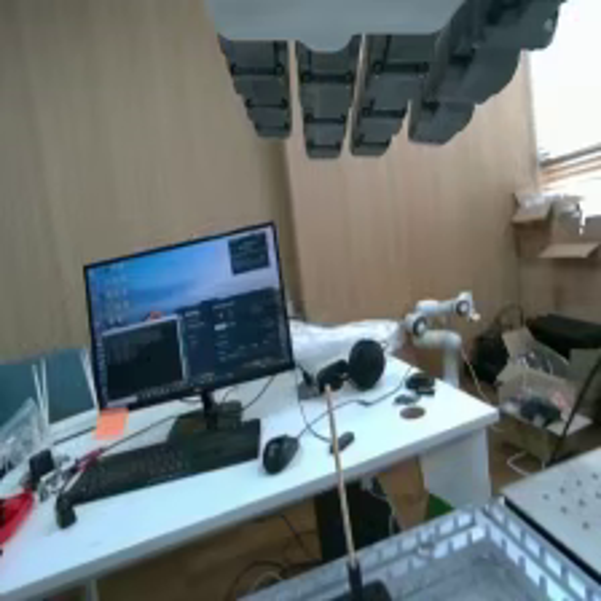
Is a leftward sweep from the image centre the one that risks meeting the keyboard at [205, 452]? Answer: yes
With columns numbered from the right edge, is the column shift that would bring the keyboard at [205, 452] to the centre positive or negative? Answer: negative
